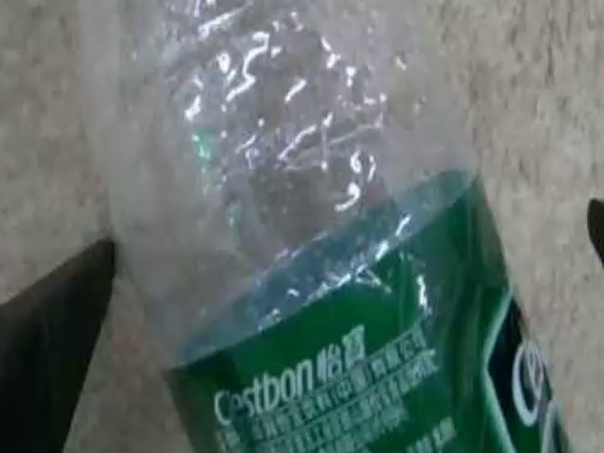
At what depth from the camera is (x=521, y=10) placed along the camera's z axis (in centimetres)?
15.0

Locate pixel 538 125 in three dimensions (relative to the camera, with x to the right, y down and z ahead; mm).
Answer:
(61, -20, 152)

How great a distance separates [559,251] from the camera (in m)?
0.154

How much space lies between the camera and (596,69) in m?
0.158

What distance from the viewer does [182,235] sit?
100 millimetres

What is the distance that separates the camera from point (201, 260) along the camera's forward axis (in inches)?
3.86

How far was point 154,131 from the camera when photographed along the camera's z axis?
10.1 centimetres

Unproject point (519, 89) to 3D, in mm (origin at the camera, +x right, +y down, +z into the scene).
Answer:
(56, -26, 150)

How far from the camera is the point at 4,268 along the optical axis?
0.114m

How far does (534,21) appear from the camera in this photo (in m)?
0.152

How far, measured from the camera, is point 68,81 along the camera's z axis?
0.388ft

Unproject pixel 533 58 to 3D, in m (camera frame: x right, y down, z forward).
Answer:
(0.060, -0.033, 0.151)
